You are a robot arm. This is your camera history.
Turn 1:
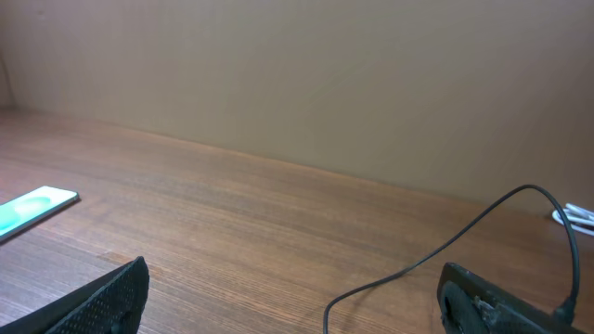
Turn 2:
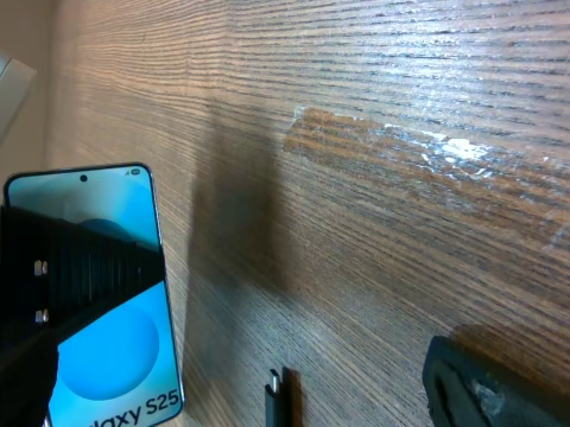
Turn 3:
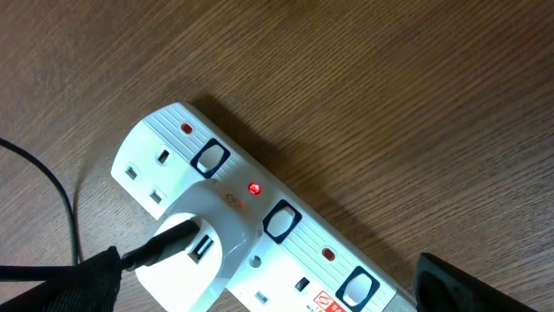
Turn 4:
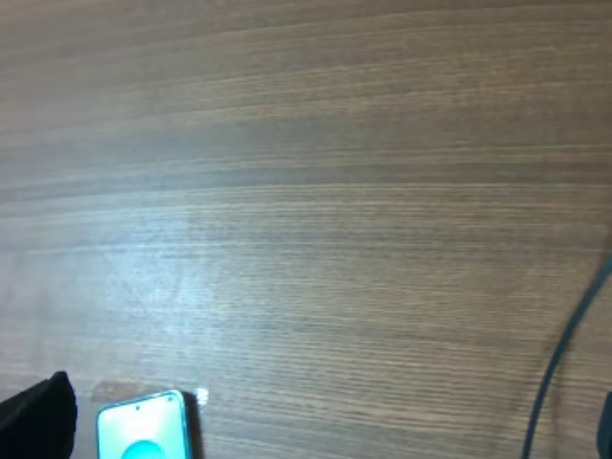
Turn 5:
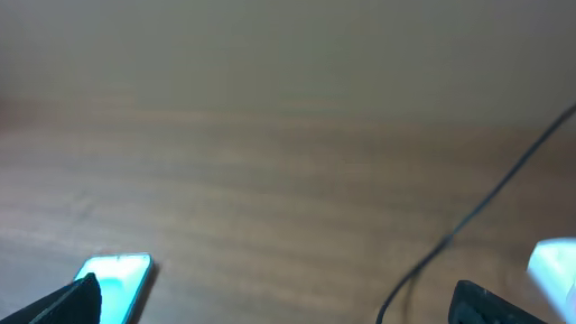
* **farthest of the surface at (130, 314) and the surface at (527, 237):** the surface at (527, 237)
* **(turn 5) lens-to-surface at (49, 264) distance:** 13.7 inches
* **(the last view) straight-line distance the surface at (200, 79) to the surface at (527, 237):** 21.4 inches
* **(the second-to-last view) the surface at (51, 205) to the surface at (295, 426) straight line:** 10.6 inches
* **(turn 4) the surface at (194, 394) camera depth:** 14.4 inches
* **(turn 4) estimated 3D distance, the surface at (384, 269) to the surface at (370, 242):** 0.8 inches
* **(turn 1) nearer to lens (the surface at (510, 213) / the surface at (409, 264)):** the surface at (409, 264)
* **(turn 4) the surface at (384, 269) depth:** 13.5 inches
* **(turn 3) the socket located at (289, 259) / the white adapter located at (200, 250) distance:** 2.0 inches
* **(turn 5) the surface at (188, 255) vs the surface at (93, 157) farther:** the surface at (93, 157)
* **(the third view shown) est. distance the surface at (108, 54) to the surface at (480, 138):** 9.5 inches
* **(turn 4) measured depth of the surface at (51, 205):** 17.8 inches
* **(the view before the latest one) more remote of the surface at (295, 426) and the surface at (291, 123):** the surface at (291, 123)
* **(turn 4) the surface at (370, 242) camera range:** 13.8 inches
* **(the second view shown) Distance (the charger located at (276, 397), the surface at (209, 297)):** 2.6 inches
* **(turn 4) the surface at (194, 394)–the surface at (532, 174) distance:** 10.1 inches
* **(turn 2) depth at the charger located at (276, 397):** 5.7 inches
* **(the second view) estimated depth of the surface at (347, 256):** 4.9 inches
